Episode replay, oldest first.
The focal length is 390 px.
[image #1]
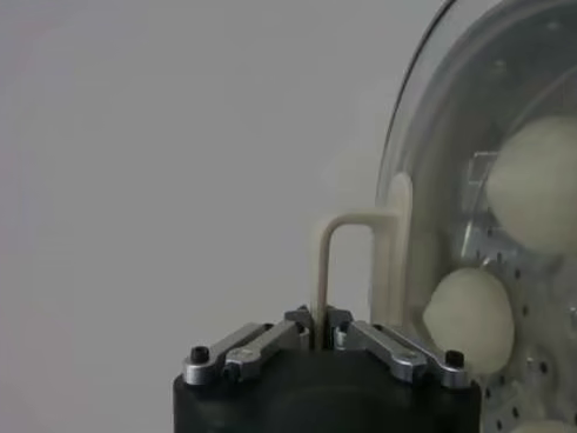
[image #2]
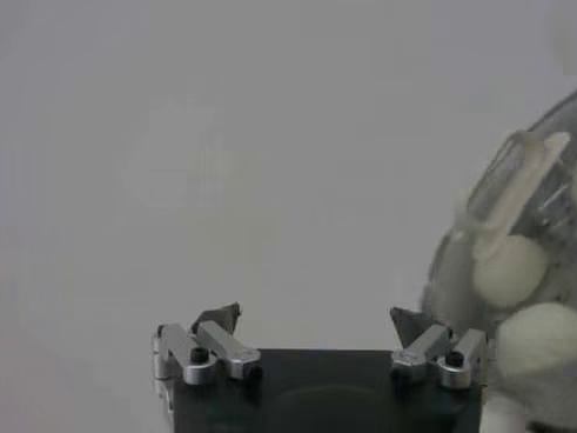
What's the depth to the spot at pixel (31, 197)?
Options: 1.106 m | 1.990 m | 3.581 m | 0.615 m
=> 0.615 m
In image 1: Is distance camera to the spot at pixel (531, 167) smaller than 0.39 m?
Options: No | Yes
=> Yes
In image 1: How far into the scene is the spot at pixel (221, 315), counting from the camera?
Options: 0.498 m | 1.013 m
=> 0.498 m
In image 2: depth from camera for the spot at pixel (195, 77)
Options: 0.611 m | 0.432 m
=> 0.611 m
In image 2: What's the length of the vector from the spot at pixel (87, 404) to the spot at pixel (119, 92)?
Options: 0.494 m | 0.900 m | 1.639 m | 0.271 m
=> 0.494 m
